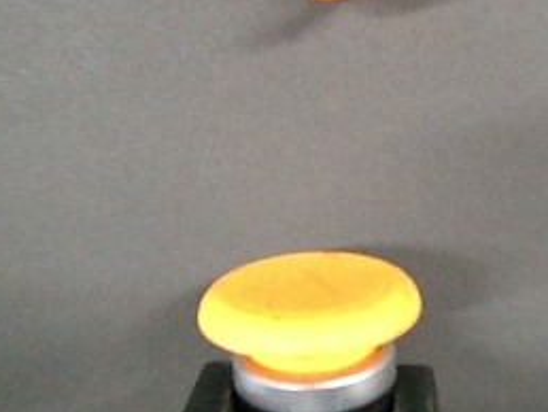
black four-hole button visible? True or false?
False
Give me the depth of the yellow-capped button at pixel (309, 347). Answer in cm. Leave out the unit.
13.4
